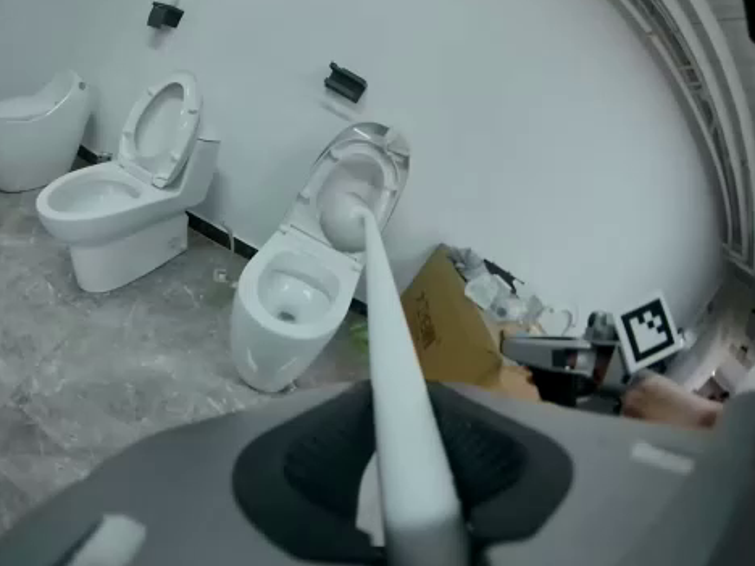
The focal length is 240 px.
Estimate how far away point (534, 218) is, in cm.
123.4
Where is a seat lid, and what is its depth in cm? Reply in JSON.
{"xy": [363, 163], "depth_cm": 94.3}
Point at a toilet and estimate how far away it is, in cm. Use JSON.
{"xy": [296, 289], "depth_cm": 96.4}
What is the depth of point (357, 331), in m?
1.314
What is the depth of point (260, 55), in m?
0.867
